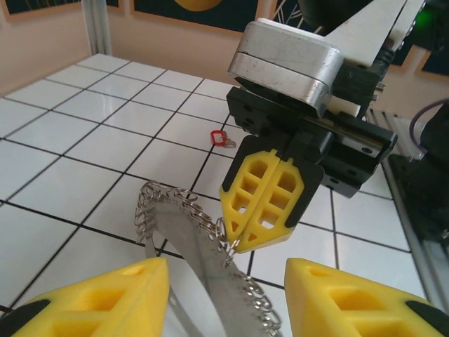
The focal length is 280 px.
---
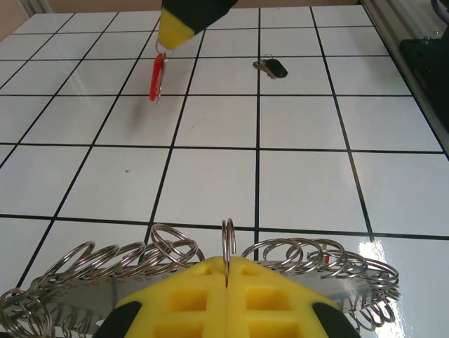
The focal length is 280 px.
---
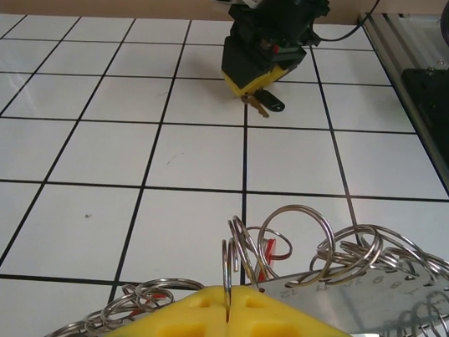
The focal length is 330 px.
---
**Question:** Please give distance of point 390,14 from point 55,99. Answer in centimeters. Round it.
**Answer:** About 59 centimetres apart.

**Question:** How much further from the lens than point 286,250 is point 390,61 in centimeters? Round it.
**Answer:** 22 centimetres behind.

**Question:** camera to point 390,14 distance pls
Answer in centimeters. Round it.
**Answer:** 62 centimetres.

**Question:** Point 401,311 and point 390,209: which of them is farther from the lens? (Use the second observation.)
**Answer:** Point 390,209 sits farther back.

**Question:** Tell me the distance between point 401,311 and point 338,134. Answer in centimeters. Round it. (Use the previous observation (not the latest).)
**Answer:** Around 19 centimetres.

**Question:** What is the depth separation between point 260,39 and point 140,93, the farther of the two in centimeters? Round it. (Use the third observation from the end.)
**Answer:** About 48 centimetres.

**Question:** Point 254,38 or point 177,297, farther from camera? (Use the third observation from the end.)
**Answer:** I'd go with point 177,297.

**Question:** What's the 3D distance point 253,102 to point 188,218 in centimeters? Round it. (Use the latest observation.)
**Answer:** Somewhere around 19 centimetres.

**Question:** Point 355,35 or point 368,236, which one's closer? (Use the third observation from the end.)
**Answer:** The nearer one is point 355,35.

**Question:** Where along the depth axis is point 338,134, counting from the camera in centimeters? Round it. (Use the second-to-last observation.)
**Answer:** 32 centimetres.

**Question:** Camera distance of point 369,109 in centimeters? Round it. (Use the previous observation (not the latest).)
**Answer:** Maybe 35 centimetres.

